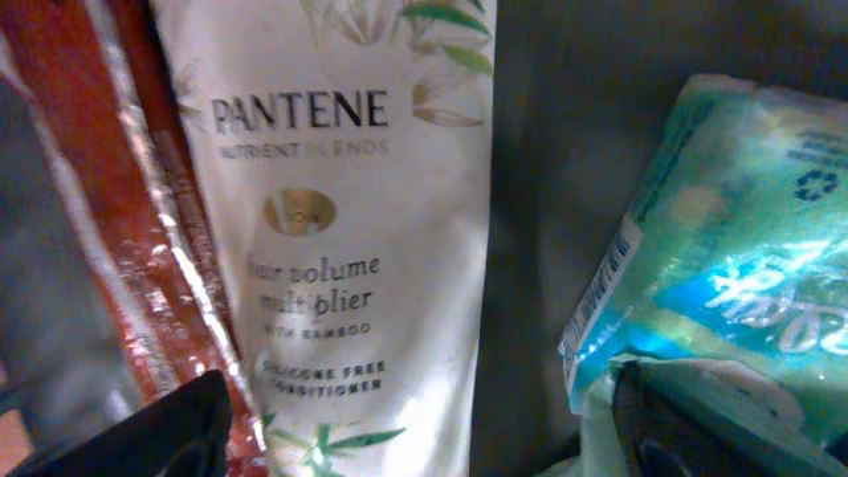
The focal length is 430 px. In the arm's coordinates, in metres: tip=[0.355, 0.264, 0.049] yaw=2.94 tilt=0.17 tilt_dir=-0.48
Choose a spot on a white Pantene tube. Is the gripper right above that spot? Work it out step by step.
White Pantene tube: at (358, 227)
Spot straight below the gripper: (420, 392)
Offset right in the picture ≈ -0.010 m
Offset up in the picture ≈ 0.041 m
Picture right, in the arm's axes = (cos(yaw), sin(yaw)) = (cos(2.94), sin(2.94)) = (-0.980, 0.200)
Picture up, in the arm's axes = (-sin(yaw), cos(yaw)) = (-0.200, -0.980)
Move = offset right · picture right + offset up · picture up = -0.010 · (-0.980, 0.200) + 0.041 · (-0.200, -0.980) = (0.002, -0.042) m
Goal = tip + move = (0.355, 0.264) + (0.002, -0.042) = (0.357, 0.222) m
Length of the move = √(0.002² + (-0.042)²) = 0.042 m
Lined up (within 0.02 m)? 0.042 ≥ 0.02, so no
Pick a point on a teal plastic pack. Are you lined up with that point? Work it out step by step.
Teal plastic pack: at (717, 265)
Spot straight below the gripper: (420, 392)
Offset right in the picture ≈ 0.054 m
Offset up in the picture ≈ 0.035 m
Picture right, in the arm's axes = (cos(yaw), sin(yaw)) = (cos(2.94), sin(2.94)) = (-0.980, 0.200)
Picture up, in the arm's axes = (-sin(yaw), cos(yaw)) = (-0.200, -0.980)
Move = offset right · picture right + offset up · picture up = 0.054 · (-0.980, 0.200) + 0.035 · (-0.200, -0.980) = (-0.060, -0.024) m
Goal = tip + move = (0.355, 0.264) + (-0.060, -0.024) = (0.295, 0.240) m
Length of the move = √((-0.060)² + (-0.024)²) = 0.065 m
Lined up (within 0.02 m)? 0.065 ≥ 0.02, so no
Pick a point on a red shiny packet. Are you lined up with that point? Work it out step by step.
Red shiny packet: at (126, 239)
Spot straight below the gripper: (420, 392)
Offset right in the picture ≈ -0.066 m
Offset up in the picture ≈ 0.031 m
Picture right, in the arm's axes = (cos(yaw), sin(yaw)) = (cos(2.94), sin(2.94)) = (-0.980, 0.200)
Picture up, in the arm's axes = (-sin(yaw), cos(yaw)) = (-0.200, -0.980)
Move = offset right · picture right + offset up · picture up = -0.066 · (-0.980, 0.200) + 0.031 · (-0.200, -0.980) = (0.058, -0.044) m
Goal = tip + move = (0.355, 0.264) + (0.058, -0.044) = (0.413, 0.220) m
Length of the move = √(0.058² + (-0.044)²) = 0.073 m
Lined up (within 0.02 m)? 0.073 ≥ 0.02, so no
